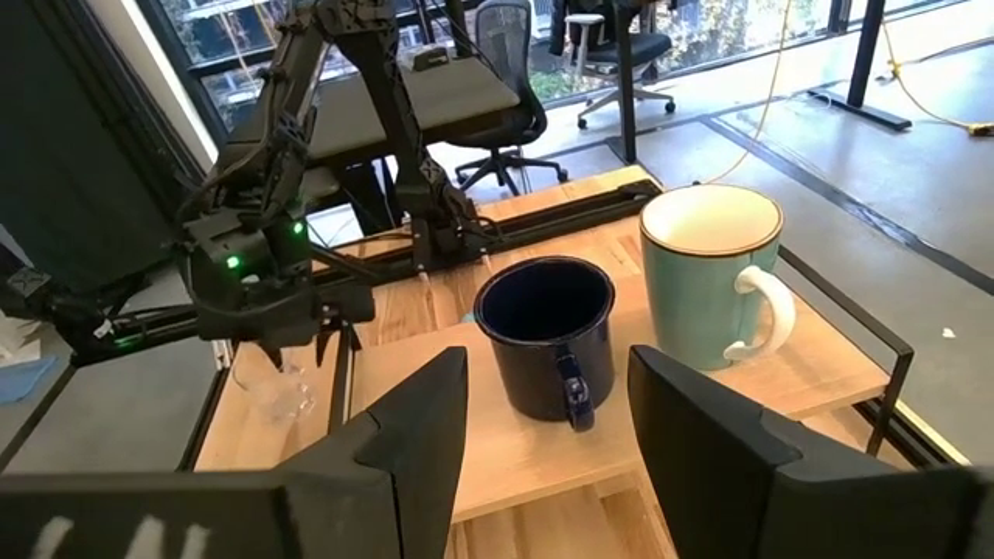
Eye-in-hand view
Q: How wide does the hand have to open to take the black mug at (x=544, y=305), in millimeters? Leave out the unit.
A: 83
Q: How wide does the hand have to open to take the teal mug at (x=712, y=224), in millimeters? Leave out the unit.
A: 83
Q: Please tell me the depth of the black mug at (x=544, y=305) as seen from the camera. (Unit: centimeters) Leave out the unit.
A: 41.5
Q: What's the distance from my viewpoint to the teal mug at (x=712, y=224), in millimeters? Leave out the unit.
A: 348
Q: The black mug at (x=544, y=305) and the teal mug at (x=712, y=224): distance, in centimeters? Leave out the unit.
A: 14.3
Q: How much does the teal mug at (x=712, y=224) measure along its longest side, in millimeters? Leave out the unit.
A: 140
